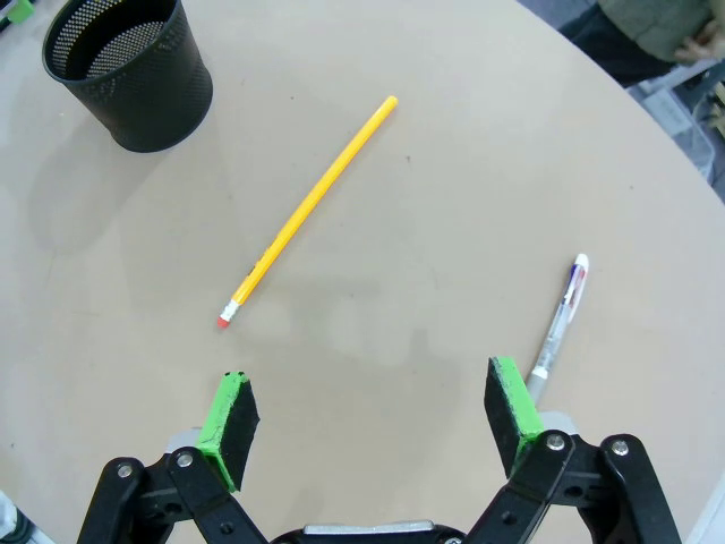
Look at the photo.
- Distance of the surface at (483, 108) relative to the surface at (420, 187) in centimeters? A rough figure will do. Say it as you would aloud.
- eight centimetres
- Distance of the surface at (189, 198) relative to the surface at (184, 508) in centimeters? A rough figure will do. Say it as you would aloud.
- twenty centimetres
- Distance of the surface at (438, 176) relative to the surface at (96, 163) in centimeters? A rough figure will do. Say it as you would aloud.
- twenty-three centimetres
- How far does the camera sit from the surface at (483, 108) in centimeters? A rough figure will do. Say it as you would aloud.
- twenty-seven centimetres
